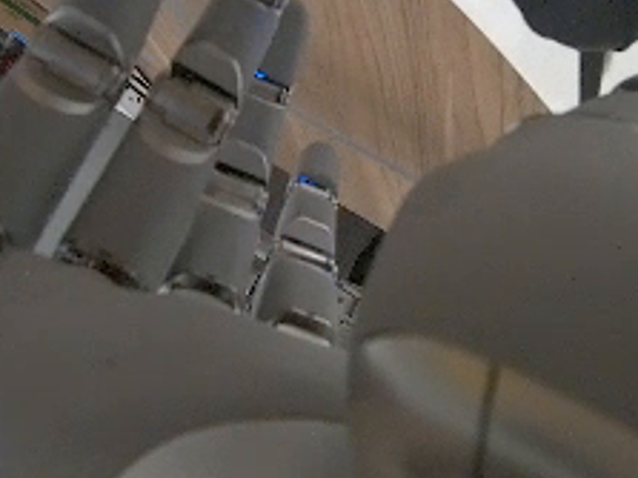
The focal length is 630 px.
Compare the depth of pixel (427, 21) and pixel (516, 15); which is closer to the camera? pixel (516, 15)
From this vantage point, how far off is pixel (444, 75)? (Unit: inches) 13.0 in
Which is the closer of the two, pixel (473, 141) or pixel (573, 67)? pixel (573, 67)
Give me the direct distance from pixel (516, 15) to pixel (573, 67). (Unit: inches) 1.1 in
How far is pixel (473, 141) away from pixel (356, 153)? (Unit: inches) 6.8 in
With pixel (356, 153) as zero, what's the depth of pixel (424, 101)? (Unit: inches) -6.7 in
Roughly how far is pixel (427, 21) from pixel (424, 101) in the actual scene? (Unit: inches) 3.2 in
